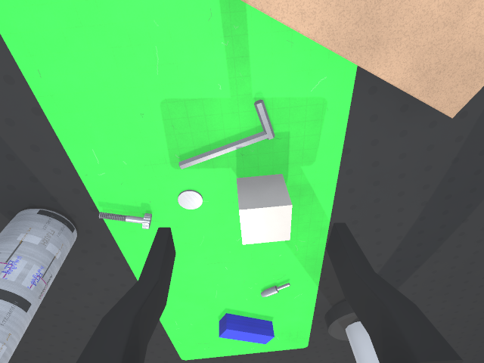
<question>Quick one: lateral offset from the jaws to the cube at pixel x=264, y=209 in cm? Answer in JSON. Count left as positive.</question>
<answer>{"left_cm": -1.5}</answer>
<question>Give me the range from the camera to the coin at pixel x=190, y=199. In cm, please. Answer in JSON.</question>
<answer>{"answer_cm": 24.3}</answer>
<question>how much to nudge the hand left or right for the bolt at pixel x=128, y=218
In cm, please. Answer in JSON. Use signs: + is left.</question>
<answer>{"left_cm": 10.3}</answer>
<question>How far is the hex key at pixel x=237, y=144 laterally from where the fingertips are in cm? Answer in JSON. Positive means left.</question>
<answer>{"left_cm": 0.3}</answer>
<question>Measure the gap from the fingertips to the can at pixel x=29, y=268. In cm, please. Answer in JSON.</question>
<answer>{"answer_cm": 18.5}</answer>
